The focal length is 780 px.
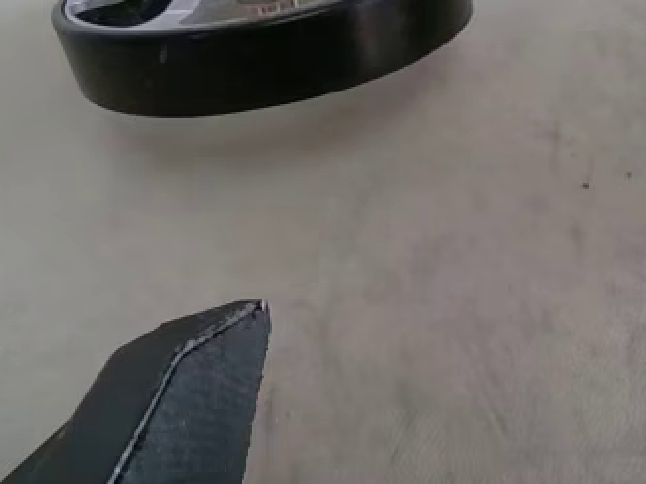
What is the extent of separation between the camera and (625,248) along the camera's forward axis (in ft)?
0.419

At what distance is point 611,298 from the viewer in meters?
0.121

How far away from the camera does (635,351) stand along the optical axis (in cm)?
11.4

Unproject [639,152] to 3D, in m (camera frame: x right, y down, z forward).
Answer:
(0.061, -0.017, 0.143)

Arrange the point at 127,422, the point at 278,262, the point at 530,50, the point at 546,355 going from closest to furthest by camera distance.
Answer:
the point at 127,422 → the point at 546,355 → the point at 278,262 → the point at 530,50

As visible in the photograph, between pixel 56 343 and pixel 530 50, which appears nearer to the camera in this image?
pixel 56 343

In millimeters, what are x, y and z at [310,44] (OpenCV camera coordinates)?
(-2, -34, 134)

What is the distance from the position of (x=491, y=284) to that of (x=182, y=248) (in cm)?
5.6

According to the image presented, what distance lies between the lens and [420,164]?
150 mm

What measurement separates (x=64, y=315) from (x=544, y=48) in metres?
0.112

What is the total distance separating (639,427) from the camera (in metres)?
0.106

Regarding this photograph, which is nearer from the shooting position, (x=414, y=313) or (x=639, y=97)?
(x=414, y=313)

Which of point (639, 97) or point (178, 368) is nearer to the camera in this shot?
point (178, 368)

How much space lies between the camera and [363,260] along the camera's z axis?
0.136 m

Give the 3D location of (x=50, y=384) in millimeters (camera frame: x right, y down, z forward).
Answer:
(-43, 23, 131)

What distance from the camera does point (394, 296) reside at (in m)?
0.129

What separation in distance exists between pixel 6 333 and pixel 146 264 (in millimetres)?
25

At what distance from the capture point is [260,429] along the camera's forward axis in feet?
0.384

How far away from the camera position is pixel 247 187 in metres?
0.153

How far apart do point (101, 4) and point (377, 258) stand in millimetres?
79

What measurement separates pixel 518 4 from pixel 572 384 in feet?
0.339

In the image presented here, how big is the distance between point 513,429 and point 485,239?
38 millimetres

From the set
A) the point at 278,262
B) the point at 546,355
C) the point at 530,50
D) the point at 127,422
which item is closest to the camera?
the point at 127,422
